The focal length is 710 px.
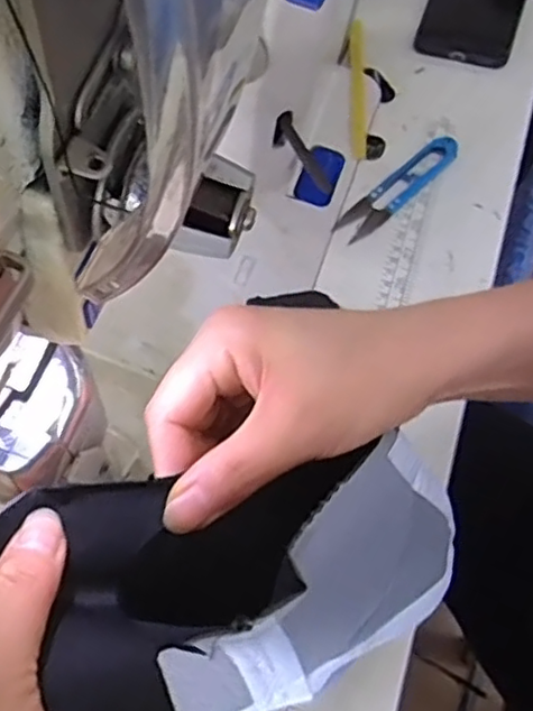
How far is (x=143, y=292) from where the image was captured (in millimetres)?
469

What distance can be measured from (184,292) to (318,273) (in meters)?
0.093

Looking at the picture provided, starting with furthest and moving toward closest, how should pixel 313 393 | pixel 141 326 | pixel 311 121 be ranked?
1. pixel 311 121
2. pixel 141 326
3. pixel 313 393

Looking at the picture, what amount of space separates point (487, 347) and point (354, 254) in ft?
0.743

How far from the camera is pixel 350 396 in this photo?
26.0cm

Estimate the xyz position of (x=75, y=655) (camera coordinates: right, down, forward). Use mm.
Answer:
(-57, 89, 219)

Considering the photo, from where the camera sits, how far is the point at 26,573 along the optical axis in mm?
220

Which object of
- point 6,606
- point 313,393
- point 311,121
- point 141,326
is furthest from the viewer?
point 311,121

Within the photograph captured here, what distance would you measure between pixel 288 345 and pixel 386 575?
0.112 m

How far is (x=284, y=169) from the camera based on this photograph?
501 mm

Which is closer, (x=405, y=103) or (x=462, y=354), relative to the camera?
(x=462, y=354)

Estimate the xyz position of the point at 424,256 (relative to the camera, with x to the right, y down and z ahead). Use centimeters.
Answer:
(11.0, -7.0, 49.7)

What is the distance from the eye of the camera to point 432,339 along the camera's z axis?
0.912 ft

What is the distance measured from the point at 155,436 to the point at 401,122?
37.9 centimetres

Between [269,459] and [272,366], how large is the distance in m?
0.033

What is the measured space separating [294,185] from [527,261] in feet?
0.984

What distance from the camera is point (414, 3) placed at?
605 millimetres

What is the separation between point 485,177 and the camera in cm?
52.3

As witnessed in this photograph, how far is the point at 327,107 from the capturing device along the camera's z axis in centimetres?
52.9

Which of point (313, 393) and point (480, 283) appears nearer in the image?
point (313, 393)

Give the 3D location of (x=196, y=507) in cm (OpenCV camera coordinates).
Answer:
(-2.5, 5.3, 25.5)

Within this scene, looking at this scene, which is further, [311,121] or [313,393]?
[311,121]

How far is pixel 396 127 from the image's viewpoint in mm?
544
